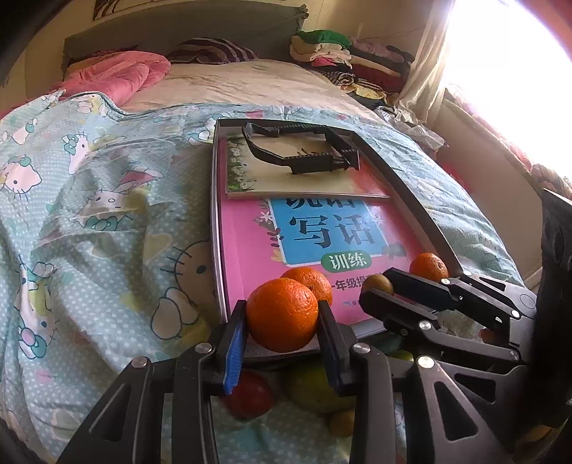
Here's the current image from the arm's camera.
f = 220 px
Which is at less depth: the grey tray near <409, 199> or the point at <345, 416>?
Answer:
point at <345, 416>
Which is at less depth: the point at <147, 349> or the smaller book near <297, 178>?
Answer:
point at <147, 349>
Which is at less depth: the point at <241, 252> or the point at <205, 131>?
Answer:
point at <241, 252>
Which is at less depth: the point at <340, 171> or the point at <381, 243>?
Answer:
point at <381, 243>
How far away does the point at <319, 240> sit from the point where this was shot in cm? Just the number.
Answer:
19.9
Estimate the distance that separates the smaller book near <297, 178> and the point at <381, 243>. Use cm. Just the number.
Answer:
11.6
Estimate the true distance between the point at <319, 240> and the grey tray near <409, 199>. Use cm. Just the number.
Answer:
14.3
